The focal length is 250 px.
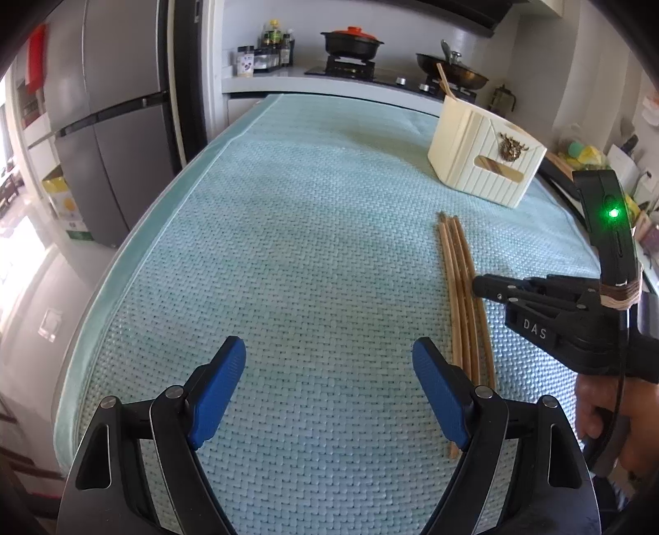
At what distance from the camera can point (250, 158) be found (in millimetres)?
318

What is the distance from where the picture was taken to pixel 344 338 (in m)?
0.17

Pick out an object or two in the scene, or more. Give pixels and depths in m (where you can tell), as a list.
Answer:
- wok (453, 70): 0.621 m
- red-lidded pot (350, 41)
- fridge (103, 124)

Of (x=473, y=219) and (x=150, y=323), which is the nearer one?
(x=150, y=323)

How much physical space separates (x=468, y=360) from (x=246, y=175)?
0.31 metres

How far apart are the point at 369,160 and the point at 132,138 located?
88.2 cm

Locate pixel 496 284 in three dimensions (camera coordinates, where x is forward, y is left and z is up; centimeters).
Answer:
(16.9, -13.3, -0.9)

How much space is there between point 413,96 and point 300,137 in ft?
1.57

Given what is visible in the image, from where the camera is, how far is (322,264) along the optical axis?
0.21 meters

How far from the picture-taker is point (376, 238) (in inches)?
9.27

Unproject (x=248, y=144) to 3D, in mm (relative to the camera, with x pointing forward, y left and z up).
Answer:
(347, 123, 199)

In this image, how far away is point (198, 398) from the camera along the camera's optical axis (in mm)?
68

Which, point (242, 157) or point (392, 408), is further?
point (242, 157)

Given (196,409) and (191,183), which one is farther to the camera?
(191,183)

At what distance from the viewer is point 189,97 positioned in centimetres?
54.7

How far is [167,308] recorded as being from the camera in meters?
0.16

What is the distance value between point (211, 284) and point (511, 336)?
0.26 metres

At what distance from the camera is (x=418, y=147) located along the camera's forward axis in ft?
1.37
